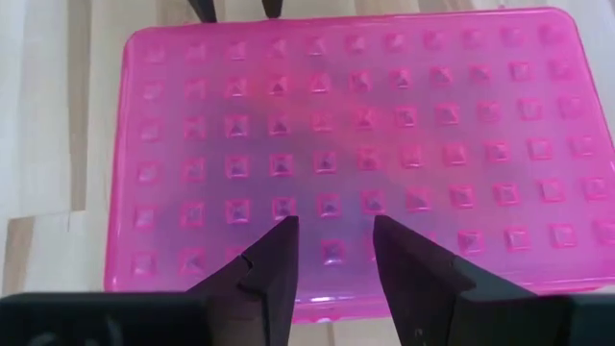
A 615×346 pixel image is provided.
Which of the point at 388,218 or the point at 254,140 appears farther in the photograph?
the point at 254,140

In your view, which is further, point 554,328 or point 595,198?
point 595,198

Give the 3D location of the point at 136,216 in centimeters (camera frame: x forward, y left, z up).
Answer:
(12.1, 6.7, -1.6)

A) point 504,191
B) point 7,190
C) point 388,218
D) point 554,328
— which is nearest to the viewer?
point 554,328

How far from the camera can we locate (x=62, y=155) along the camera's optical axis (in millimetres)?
188

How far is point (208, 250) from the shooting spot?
11.8 centimetres

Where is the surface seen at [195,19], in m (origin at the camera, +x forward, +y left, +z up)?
(0.209, 0.076, 0.105)

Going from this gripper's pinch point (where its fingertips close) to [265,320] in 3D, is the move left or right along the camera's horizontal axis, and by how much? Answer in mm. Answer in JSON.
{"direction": "left", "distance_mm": 18}

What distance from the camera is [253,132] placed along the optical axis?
13.0 centimetres

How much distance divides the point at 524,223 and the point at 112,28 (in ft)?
0.859

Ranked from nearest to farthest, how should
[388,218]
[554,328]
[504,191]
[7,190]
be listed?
[554,328]
[388,218]
[504,191]
[7,190]

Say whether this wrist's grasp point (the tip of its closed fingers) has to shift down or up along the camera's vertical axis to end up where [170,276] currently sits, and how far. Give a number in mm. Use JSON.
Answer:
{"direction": "down", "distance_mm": 19}

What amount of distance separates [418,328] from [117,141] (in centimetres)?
13.0

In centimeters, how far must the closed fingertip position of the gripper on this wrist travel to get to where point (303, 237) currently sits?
1.7

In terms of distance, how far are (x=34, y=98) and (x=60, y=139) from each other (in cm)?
3.5

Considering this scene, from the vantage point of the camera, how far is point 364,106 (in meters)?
0.132

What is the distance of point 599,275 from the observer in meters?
0.115

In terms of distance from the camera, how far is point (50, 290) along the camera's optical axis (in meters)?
0.170

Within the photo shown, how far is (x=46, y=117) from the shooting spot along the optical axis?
193mm

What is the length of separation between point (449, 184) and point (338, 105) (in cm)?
5.6

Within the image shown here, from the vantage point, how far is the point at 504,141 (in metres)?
0.128

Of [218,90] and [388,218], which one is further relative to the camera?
[218,90]

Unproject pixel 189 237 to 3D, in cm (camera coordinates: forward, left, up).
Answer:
(11.9, 4.5, -2.4)

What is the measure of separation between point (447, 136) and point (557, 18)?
0.080 metres

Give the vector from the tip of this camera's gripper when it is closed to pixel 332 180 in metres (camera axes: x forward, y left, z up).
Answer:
(0.016, 0.001, 0.016)

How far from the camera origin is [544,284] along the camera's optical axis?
4.52 inches
